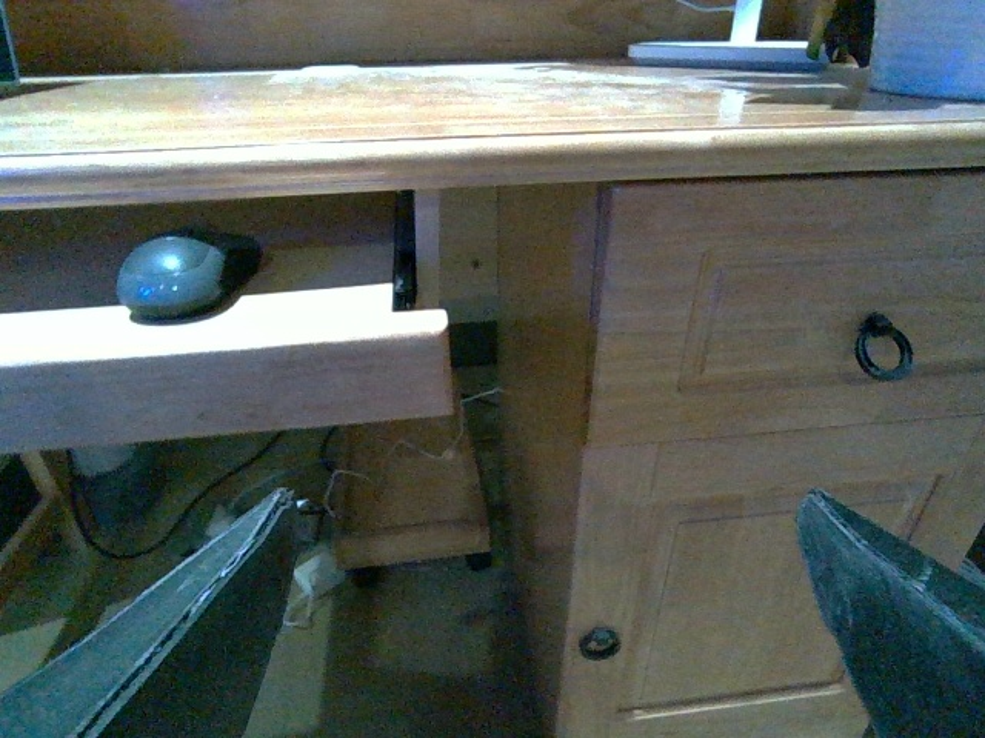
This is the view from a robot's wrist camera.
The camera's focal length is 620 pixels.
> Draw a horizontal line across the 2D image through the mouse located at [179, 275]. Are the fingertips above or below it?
below
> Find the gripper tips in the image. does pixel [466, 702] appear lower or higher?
lower
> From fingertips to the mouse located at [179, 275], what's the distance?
0.267 metres
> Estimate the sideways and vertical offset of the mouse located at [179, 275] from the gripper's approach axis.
left: 0.163 metres, down: 0.038 metres
